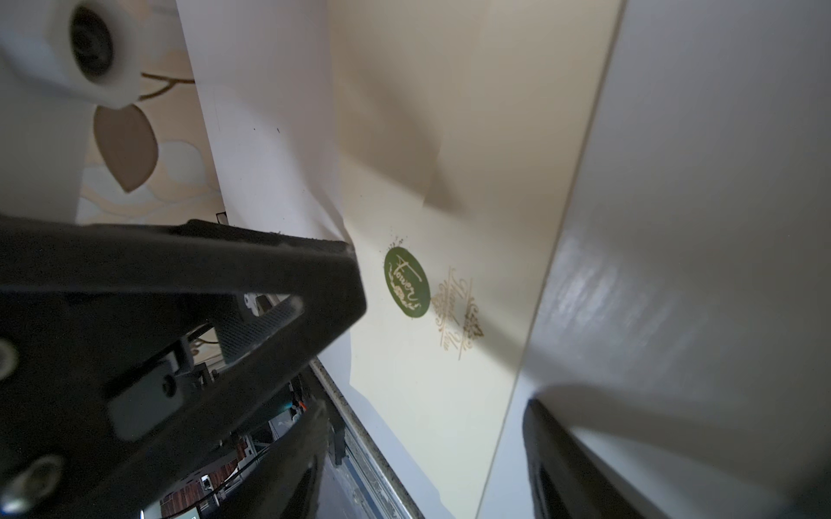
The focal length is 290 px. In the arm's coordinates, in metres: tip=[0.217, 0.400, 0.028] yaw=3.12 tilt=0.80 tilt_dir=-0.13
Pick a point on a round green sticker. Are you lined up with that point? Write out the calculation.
Round green sticker: at (408, 285)
Going straight down, the gripper lands at: (475, 374)
Error right in the image ≈ -0.037 m
Error up in the image ≈ 0.021 m
Image right, in the arm's axes = (cos(yaw), sin(yaw)) = (cos(3.12), sin(3.12)) = (-1.000, 0.022)
Image up, in the arm's axes = (-sin(yaw), cos(yaw)) = (-0.022, -1.000)
Move = error right × image right + error up × image up = -0.037 × (-1.000, 0.022) + 0.021 × (-0.022, -1.000) = (0.037, -0.022) m
New position = tip + move = (0.217, 0.400) + (0.037, -0.022) = (0.254, 0.378) m
Distance to move = √(0.037² + (-0.022)²) = 0.043 m
Lined up (within 0.02 m)? 0.043 ≥ 0.02, so no
